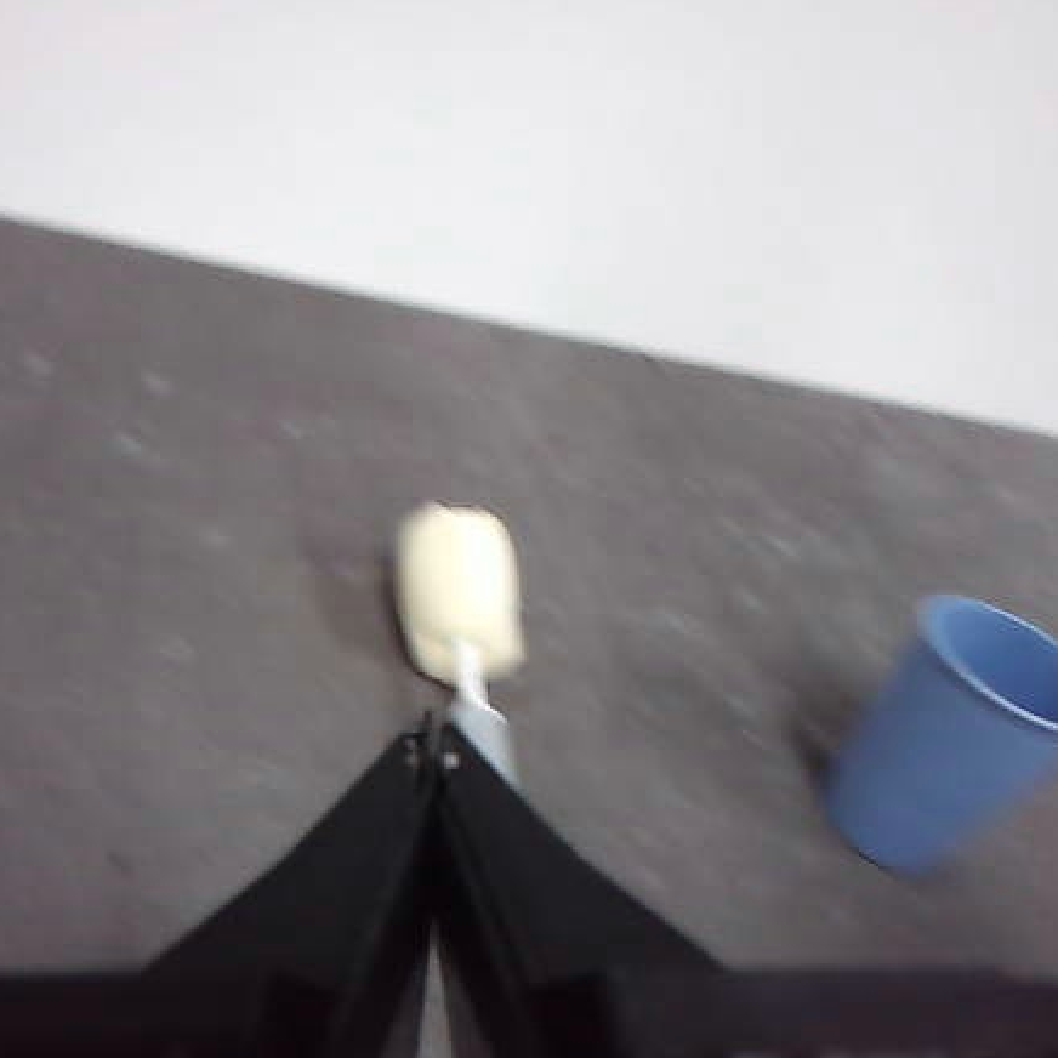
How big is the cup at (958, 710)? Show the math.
Physical size ≈ 12.4 cm
Edges: (825, 807), (1055, 641)
Size in the image = √((1055 - 825)² + (807 - 641)²) = 284 px
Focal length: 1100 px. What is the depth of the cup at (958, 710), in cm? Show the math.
Distance from the camera = focal length · physical size / size in the image = 1100 · 12.4 / 284 = 48.0 cm
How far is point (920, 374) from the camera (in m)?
0.988
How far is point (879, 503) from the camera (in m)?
0.828
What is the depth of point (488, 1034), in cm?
9.0
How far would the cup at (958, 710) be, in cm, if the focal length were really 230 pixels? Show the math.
Distance from the camera = focal length · physical size / size in the image = 230 · 12.4 / 284 = 10.0 cm
